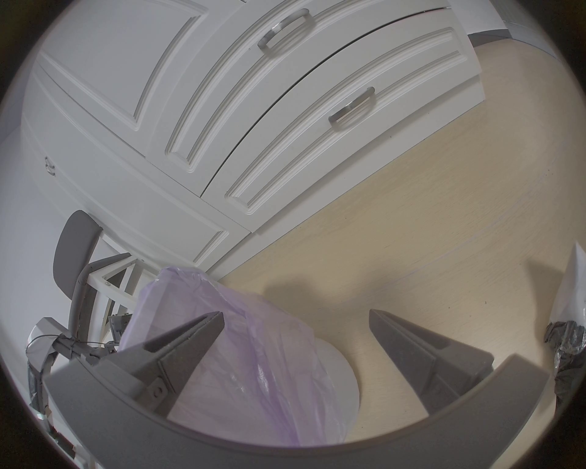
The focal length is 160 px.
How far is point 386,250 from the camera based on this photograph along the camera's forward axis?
0.778 ft

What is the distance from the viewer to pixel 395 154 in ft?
1.009

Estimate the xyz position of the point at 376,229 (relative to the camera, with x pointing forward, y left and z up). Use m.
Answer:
(0.272, -0.154, 0.009)

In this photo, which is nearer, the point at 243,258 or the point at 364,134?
the point at 364,134

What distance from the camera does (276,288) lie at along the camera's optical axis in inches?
15.22

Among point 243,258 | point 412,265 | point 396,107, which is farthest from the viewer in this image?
point 243,258

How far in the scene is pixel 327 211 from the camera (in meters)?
0.404

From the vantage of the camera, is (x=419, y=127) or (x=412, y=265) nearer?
(x=412, y=265)

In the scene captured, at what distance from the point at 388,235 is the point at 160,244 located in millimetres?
734

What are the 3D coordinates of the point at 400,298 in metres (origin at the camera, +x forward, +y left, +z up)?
(0.185, -0.149, -0.088)

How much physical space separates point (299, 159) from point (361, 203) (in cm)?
16.6

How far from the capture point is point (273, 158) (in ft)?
1.037

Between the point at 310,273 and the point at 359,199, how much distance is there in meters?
0.199

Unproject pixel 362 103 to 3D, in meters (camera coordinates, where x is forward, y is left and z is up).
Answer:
(0.231, -0.131, 0.246)

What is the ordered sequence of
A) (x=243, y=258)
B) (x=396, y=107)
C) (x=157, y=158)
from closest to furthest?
(x=396, y=107), (x=157, y=158), (x=243, y=258)

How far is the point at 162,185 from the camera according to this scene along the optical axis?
338 millimetres

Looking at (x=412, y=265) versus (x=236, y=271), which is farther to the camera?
(x=236, y=271)

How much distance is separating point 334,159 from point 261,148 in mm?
157

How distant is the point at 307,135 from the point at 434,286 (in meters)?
0.331

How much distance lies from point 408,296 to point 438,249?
7.9cm

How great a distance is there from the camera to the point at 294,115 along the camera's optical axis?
0.253 meters

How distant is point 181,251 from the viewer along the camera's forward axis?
0.540 meters

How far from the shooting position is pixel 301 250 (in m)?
0.397
